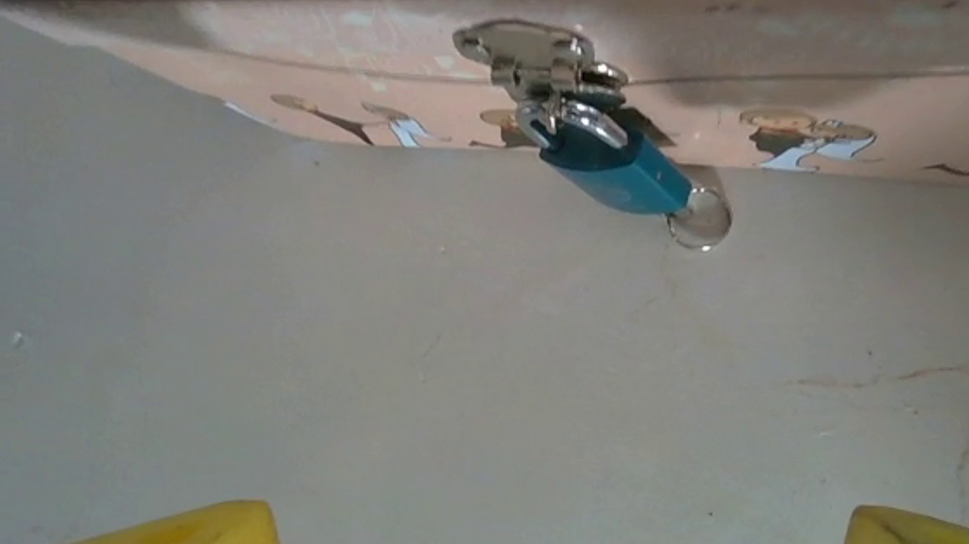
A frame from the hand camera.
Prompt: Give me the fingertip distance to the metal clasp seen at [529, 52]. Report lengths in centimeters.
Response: Approximately 7.4 centimeters.

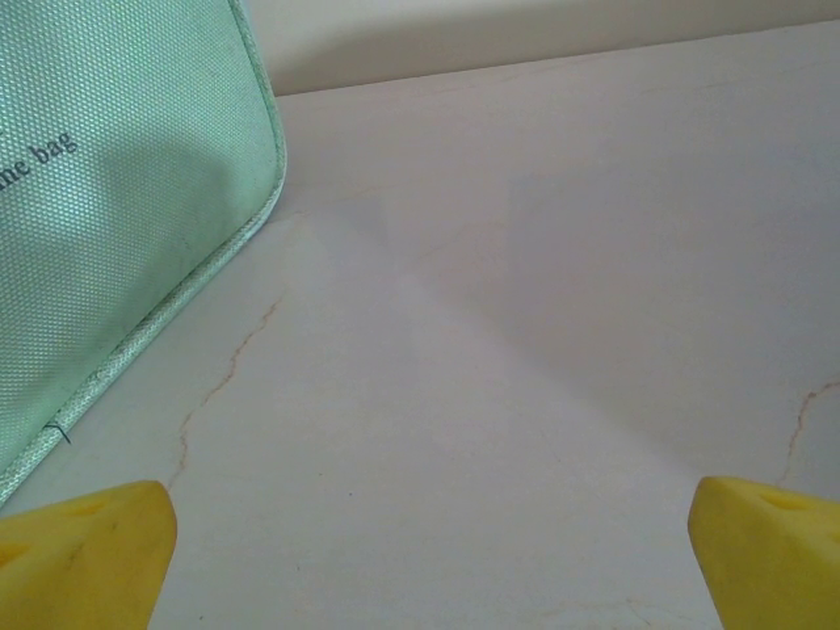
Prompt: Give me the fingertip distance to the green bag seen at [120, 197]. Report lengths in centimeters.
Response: Approximately 18.2 centimeters.

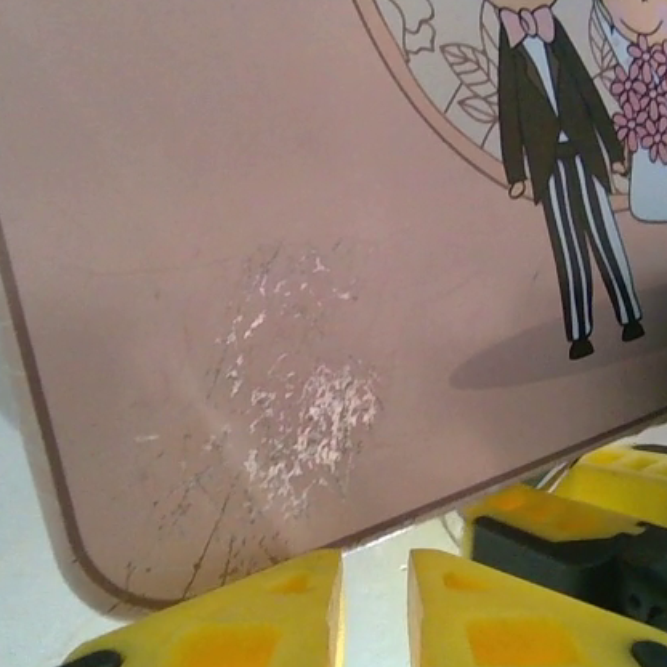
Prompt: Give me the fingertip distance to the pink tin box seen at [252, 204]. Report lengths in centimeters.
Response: Approximately 6.1 centimeters.

